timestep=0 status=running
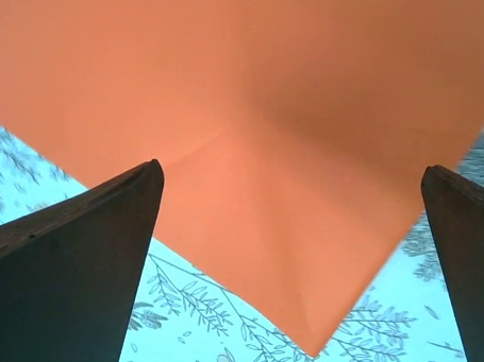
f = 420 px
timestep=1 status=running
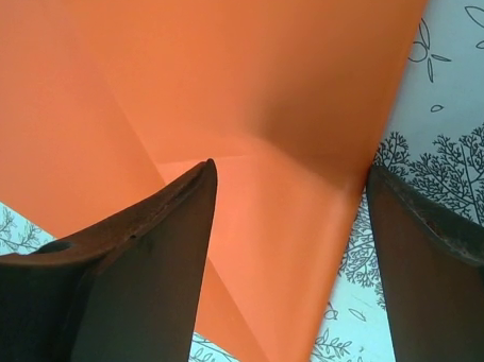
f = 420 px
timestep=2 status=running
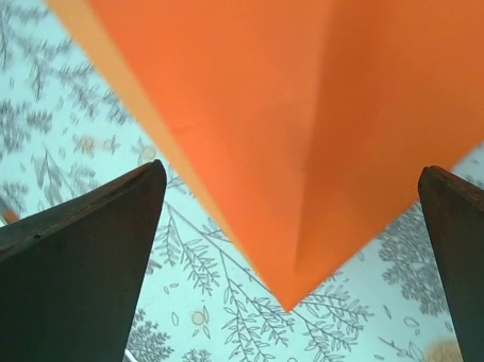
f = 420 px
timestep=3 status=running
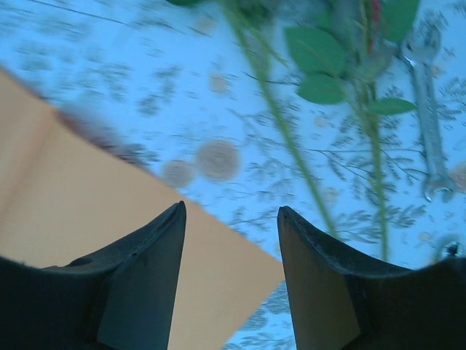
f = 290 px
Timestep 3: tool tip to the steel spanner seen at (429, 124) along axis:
11 centimeters.
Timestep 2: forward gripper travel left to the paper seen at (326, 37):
14 centimeters.
